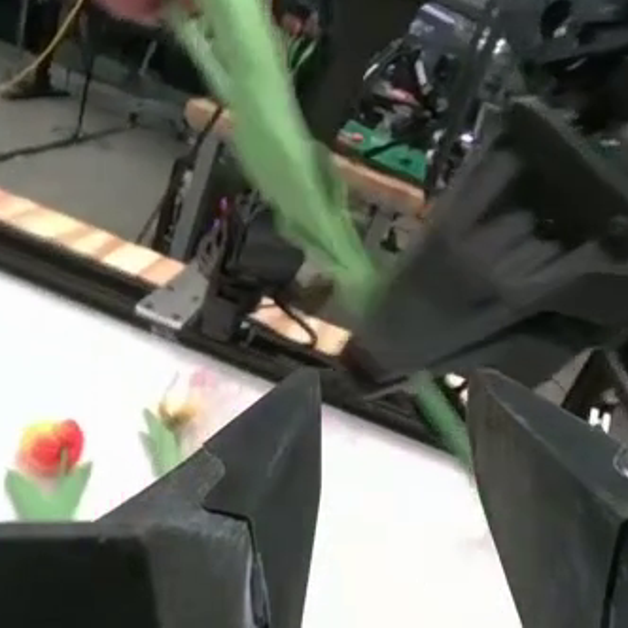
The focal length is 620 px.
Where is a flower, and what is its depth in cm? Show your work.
Location: (53, 439)
Edges: (51, 422), (51, 477)
Span in the image = 477 - 422 = 55 px
Real span ≈ 3.6 cm
Distance from the camera = focal length × real span / span in the image = 620 × 3.6 / 55 = 40.6 cm
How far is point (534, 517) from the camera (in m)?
0.078
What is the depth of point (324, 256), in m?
0.143
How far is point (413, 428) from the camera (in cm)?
61.5
